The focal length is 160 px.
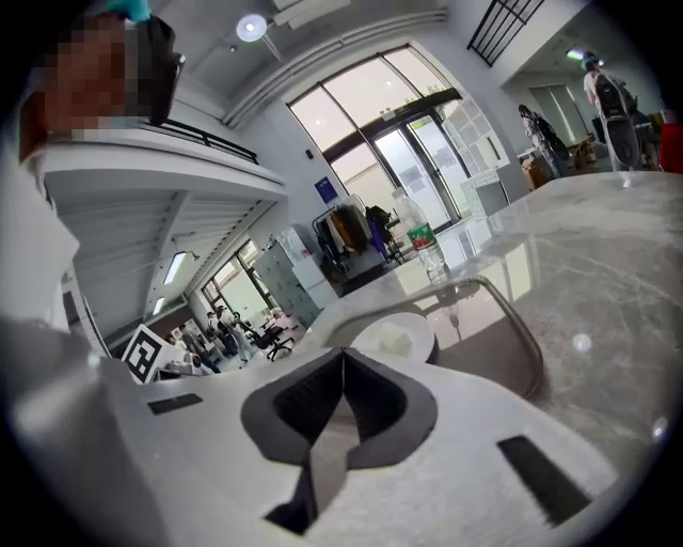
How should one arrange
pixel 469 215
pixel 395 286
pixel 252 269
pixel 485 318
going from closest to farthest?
pixel 485 318, pixel 395 286, pixel 469 215, pixel 252 269

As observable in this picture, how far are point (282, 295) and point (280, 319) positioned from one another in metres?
0.61

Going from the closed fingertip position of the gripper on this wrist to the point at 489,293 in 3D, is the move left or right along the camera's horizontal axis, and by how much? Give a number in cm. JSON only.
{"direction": "right", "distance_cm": 24.8}

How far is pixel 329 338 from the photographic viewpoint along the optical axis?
38.7 cm

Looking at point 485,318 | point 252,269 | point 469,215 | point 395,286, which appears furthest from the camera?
point 252,269

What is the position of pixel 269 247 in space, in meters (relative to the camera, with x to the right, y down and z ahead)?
(-1.464, -0.377, 2.971)

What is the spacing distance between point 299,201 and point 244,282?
2806 mm

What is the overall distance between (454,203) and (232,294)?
20.539 feet

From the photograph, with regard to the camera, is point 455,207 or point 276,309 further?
point 276,309

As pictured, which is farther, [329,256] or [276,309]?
[276,309]

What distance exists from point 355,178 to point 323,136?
3.951 ft

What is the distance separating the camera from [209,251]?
11.393 feet

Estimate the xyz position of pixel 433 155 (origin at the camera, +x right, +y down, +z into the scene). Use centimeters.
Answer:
(184.3, -228.0, 265.2)

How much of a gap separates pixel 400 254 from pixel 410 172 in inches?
68.52

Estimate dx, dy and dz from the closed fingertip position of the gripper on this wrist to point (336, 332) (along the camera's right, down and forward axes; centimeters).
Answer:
(-1.2, 11.8, 28.9)

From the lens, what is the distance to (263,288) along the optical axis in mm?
4082

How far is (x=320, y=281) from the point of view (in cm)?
288.4

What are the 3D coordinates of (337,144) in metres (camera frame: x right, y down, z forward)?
(-0.131, -2.552, 2.891)

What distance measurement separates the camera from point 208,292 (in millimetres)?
4381

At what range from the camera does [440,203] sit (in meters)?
2.92

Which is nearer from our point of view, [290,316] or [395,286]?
[395,286]

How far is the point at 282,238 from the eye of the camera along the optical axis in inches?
113.42

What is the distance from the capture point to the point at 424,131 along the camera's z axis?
8.370 ft

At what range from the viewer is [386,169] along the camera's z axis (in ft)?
9.57

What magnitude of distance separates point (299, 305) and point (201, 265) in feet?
11.13

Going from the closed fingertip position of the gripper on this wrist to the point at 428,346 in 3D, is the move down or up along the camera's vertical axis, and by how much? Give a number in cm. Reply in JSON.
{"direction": "down", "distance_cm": 6.2}

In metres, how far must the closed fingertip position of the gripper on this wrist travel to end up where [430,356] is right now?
0.17
